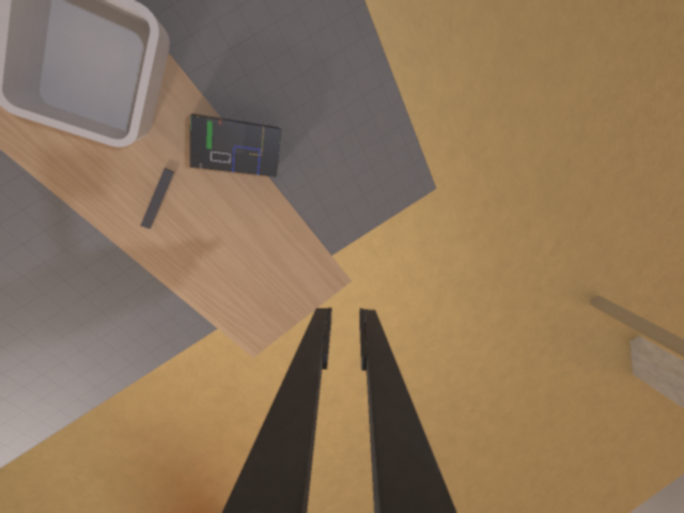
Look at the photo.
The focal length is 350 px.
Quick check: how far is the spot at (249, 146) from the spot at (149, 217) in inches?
7in
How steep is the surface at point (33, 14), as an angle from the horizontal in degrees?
90 deg
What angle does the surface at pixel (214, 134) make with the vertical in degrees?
90 deg
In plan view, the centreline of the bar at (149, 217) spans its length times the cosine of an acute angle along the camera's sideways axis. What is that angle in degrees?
60 deg
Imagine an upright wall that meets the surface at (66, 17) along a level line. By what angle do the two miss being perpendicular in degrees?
0 deg
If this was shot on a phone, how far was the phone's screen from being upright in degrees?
61 deg
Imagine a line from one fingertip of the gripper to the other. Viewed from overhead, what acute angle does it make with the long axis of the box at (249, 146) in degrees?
9 deg
